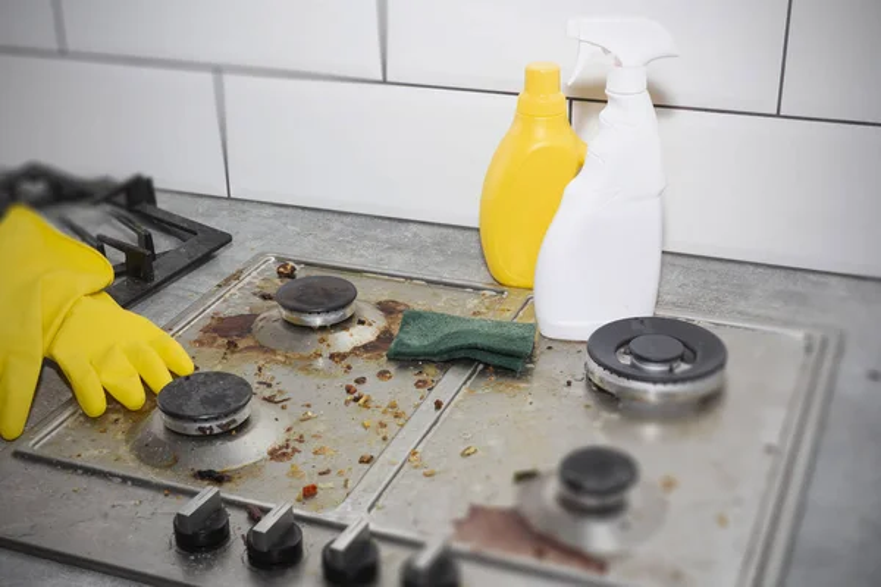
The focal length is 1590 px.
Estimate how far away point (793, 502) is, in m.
0.987
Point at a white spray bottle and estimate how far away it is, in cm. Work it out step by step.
Location: (608, 194)
Edge pixels: (585, 338), (637, 18)
Apparent span = sqrt((637 - 585)^2 + (338 - 18)^2) = 324 px
True span: about 26.0 cm
Depth = focal length * true span / apparent span = 1590 * 26.0 / 324 = 127.6 cm
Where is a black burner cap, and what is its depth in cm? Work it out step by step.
Location: (657, 345)
Edge pixels: (588, 344), (727, 354)
Apparent span = sqrt((727 - 588)^2 + (354 - 344)^2) = 139 px
True span: about 10.8 cm
Depth = focal length * true span / apparent span = 1590 * 10.8 / 139 = 123.5 cm
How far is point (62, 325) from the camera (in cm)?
128.0
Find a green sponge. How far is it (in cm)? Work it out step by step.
Location: (463, 339)
Edge pixels: (397, 336), (533, 344)
Apparent span = sqrt((533 - 397)^2 + (344 - 336)^2) = 136 px
True span: about 11.0 cm
Depth = focal length * true span / apparent span = 1590 * 11.0 / 136 = 128.6 cm
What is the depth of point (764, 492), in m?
0.968
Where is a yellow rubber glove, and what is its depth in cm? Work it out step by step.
Location: (113, 354)
Edge pixels: (56, 336), (190, 373)
Apparent span = sqrt((190 - 56)^2 + (373 - 336)^2) = 139 px
True span: about 11.1 cm
Depth = focal length * true span / apparent span = 1590 * 11.1 / 139 = 127.0 cm
